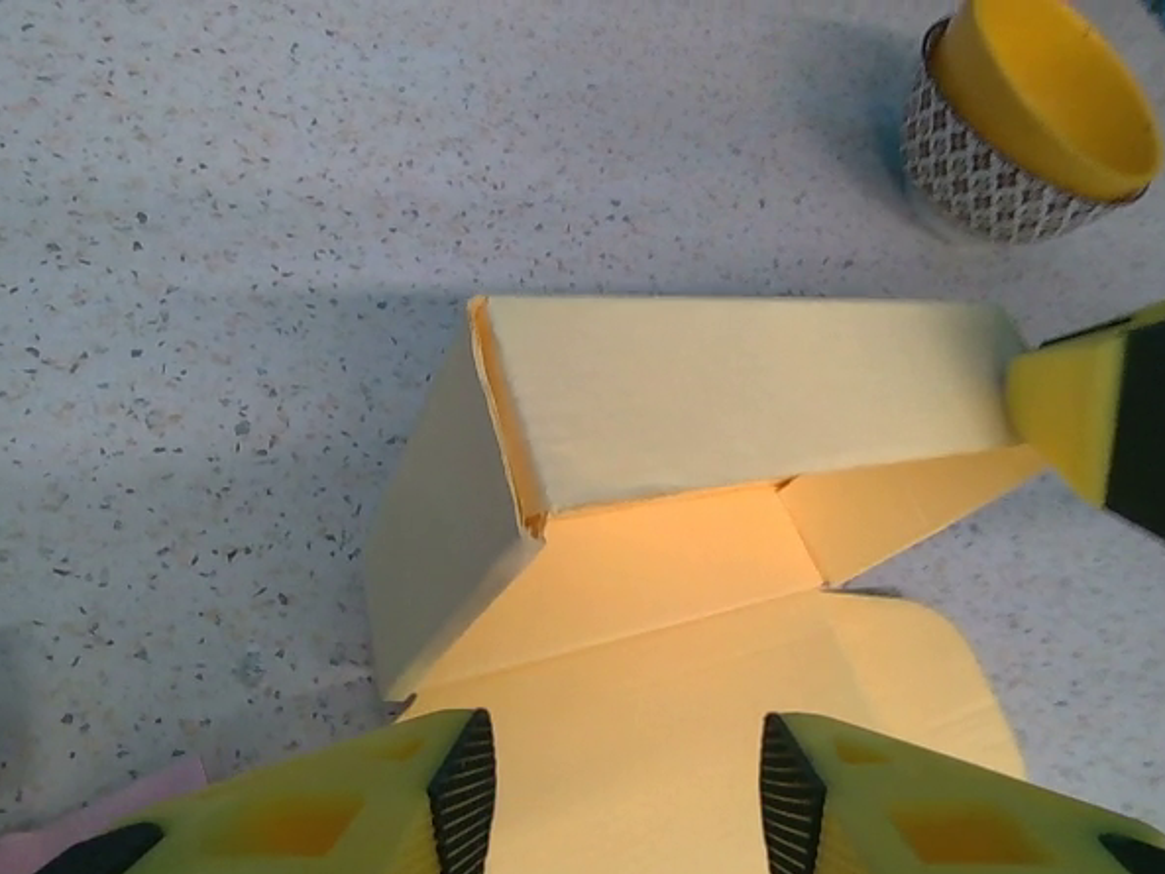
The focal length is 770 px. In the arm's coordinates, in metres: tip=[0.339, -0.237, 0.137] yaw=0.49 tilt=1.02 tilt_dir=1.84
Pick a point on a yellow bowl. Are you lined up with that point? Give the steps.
Yellow bowl: at (1081, 128)
Where the gripper would land if lowered vertically: (467, 823)
Offset right in the image ≈ 0.245 m
Offset up in the image ≈ 0.298 m
Image right, in the arm's axes = (cos(yaw), sin(yaw)) = (cos(0.49), sin(0.49)) = (0.882, 0.471)
Image up, in the arm's axes = (-sin(yaw), cos(yaw)) = (-0.471, 0.882)
Move = offset right × image right + offset up × image up = 0.245 × (0.882, 0.471) + 0.298 × (-0.471, 0.882) = (0.076, 0.378) m
Goal = tip + move = (0.339, -0.237) + (0.076, 0.378) = (0.415, 0.141) m
Length of the move = √(0.076² + 0.378²) = 0.386 m
Lined up (within 0.02 m)? 0.386 ≥ 0.02, so no
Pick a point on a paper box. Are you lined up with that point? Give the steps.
Paper box: at (641, 486)
Where the gripper would land if lowered vertically: (467, 823)
Offset right in the image ≈ 0.005 m
Offset up in the image ≈ 0.041 m
Image right, in the arm's axes = (cos(yaw), sin(yaw)) = (cos(0.49), sin(0.49)) = (0.882, 0.471)
Image up, in the arm's axes = (-sin(yaw), cos(yaw)) = (-0.471, 0.882)
Move = offset right × image right + offset up × image up = 0.005 × (0.882, 0.471) + 0.041 × (-0.471, 0.882) = (-0.015, 0.039) m
Goal = tip + move = (0.339, -0.237) + (-0.015, 0.039) = (0.324, -0.198) m
Length of the move = √((-0.015)² + 0.039²) = 0.042 m
Lined up (within 0.02 m)? 0.042 ≥ 0.02, so no
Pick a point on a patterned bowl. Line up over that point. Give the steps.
Patterned bowl: at (967, 185)
Where the gripper would land if lowered vertically: (467, 823)
Offset right in the image ≈ 0.179 m
Offset up in the image ≈ 0.250 m
Image right, in the arm's axes = (cos(yaw), sin(yaw)) = (cos(0.49), sin(0.49)) = (0.882, 0.471)
Image up, in the arm's axes = (-sin(yaw), cos(yaw)) = (-0.471, 0.882)
Move = offset right × image right + offset up × image up = 0.179 × (0.882, 0.471) + 0.250 × (-0.471, 0.882) = (0.040, 0.305) m
Goal = tip + move = (0.339, -0.237) + (0.040, 0.305) = (0.379, 0.068) m
Length of the move = √(0.040² + 0.305²) = 0.308 m
Already lined up (within 0.02 m)? 0.308 ≥ 0.02, so no
